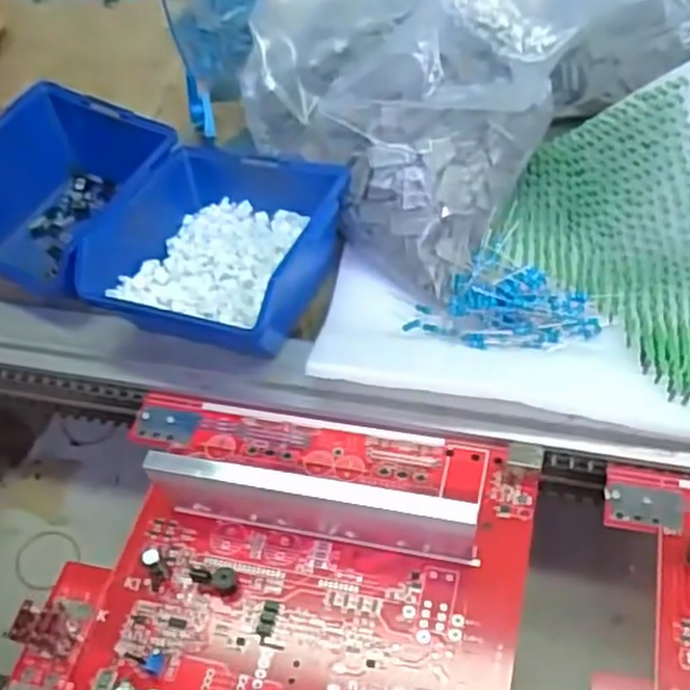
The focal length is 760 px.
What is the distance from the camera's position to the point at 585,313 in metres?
0.44

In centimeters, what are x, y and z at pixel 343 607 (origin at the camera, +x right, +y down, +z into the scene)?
(-0.1, 12.4, 34.8)

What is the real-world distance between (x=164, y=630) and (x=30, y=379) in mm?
198

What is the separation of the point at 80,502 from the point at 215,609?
0.706 feet

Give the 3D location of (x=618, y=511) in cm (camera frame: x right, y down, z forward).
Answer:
(13.7, 8.4, 37.2)

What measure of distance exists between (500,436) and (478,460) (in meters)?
0.02

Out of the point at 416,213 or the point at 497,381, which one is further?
the point at 416,213

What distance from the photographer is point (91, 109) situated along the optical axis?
525 mm

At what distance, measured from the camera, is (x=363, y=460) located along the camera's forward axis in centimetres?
40.4

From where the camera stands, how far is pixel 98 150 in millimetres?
549

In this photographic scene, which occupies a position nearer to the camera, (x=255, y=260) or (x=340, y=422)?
(x=340, y=422)

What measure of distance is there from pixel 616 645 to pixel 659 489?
113 millimetres

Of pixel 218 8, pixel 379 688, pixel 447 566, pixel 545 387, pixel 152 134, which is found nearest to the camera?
pixel 379 688

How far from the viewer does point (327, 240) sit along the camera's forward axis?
477mm

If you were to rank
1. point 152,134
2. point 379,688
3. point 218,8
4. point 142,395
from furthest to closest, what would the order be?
point 218,8 > point 152,134 > point 142,395 > point 379,688

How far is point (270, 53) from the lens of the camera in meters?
0.50

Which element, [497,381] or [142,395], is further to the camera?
[142,395]

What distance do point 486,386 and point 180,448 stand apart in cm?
17.0

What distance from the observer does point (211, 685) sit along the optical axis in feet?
1.08

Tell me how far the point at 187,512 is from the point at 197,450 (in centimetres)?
4.0

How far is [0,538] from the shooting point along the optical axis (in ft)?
1.68

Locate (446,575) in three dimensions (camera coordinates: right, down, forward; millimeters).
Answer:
(49, 111, 354)

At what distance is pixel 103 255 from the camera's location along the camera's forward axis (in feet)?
1.44
